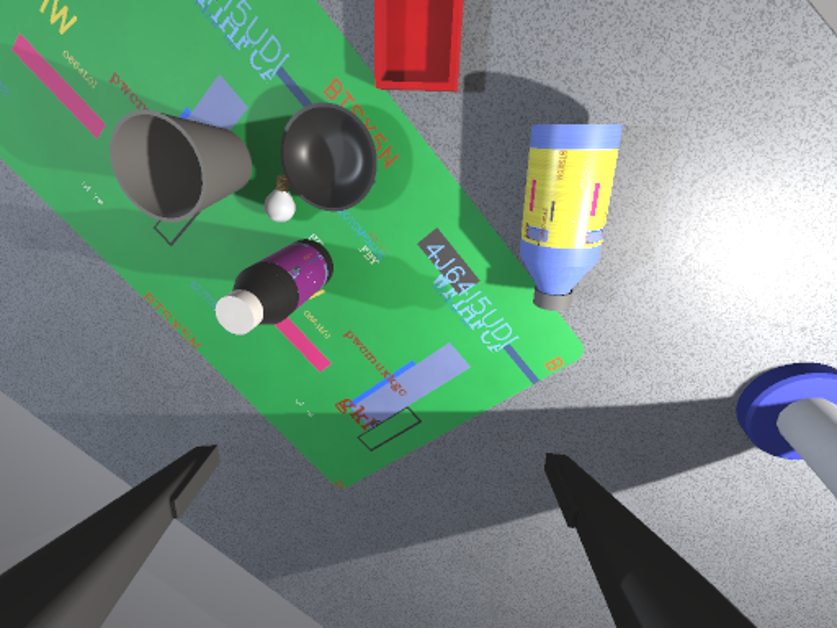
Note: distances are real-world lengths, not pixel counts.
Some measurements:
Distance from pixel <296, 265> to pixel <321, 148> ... 4 inches
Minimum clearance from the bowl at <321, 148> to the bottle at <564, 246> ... 5 inches
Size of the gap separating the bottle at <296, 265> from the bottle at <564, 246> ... 7 inches
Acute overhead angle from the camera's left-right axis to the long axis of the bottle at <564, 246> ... 90°
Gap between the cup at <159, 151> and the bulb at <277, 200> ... 1 inch
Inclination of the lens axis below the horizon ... 64°
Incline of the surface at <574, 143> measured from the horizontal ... 6°
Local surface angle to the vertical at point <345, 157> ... 90°
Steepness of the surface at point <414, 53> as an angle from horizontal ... 0°
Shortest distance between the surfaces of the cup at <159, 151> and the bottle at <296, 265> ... 2 inches
